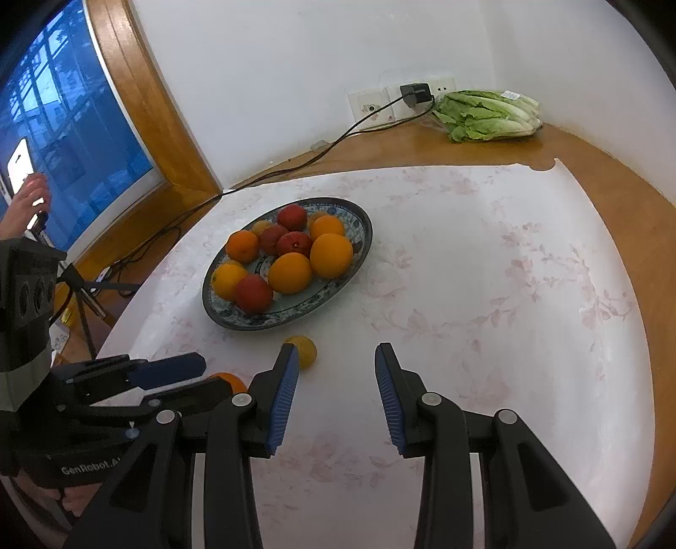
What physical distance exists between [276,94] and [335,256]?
442mm

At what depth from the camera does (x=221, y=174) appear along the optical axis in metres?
0.498

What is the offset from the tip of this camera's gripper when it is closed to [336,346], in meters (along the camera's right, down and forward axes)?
(-0.003, 0.007, 0.047)

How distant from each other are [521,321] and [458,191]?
17.2 cm

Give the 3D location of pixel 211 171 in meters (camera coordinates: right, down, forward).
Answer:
(-0.278, -0.246, 0.485)

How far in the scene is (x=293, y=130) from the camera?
18.83 inches

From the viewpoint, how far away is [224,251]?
10.91 inches

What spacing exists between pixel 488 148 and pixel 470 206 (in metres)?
0.192

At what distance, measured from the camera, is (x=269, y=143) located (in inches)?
19.12

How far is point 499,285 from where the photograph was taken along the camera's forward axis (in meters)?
0.162

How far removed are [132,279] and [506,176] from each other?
2.108ft

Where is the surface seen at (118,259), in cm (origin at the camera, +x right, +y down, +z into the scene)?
(-59.9, -6.6, 52.0)

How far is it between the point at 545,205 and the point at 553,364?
0.568 ft

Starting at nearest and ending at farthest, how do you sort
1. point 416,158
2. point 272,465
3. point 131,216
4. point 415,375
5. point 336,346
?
point 415,375
point 272,465
point 336,346
point 416,158
point 131,216

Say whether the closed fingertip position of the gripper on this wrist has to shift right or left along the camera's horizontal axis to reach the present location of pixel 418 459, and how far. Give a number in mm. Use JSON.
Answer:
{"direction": "right", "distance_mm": 42}

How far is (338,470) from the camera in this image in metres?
0.118

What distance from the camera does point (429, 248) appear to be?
21.1cm

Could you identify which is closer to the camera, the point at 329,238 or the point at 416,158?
the point at 329,238

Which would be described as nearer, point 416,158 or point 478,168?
point 478,168

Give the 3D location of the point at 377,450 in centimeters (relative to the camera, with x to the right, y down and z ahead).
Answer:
(2.1, 9.2, 12.1)

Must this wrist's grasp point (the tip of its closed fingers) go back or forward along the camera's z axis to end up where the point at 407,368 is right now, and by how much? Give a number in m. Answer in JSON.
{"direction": "forward", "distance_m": 0.020}

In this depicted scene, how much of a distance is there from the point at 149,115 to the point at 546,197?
668 mm

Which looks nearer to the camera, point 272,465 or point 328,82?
point 272,465

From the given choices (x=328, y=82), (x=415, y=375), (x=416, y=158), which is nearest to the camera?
(x=415, y=375)

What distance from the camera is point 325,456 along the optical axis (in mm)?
126

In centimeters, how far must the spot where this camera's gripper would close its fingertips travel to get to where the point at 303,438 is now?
6.2

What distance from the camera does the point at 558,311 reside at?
0.129m
